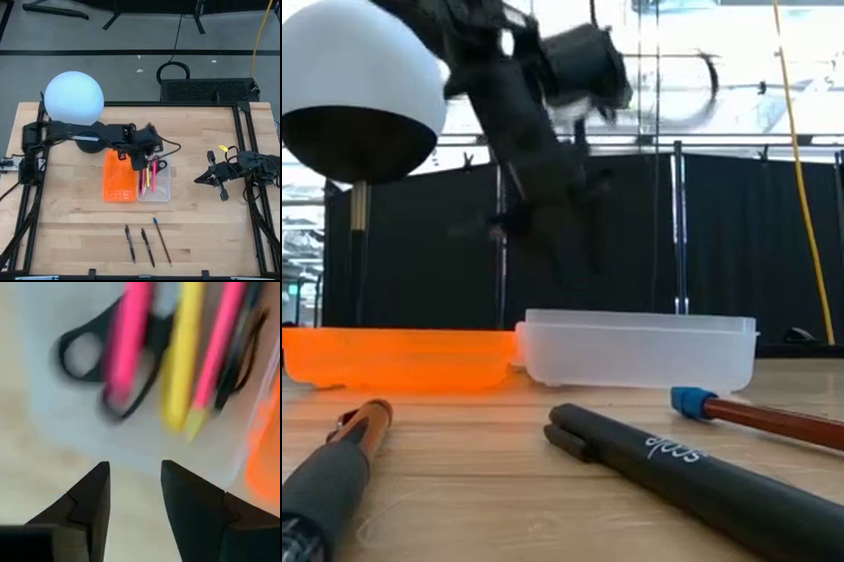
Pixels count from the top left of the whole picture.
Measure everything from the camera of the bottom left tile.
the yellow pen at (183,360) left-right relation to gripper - right
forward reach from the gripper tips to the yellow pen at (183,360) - 1.7 inches
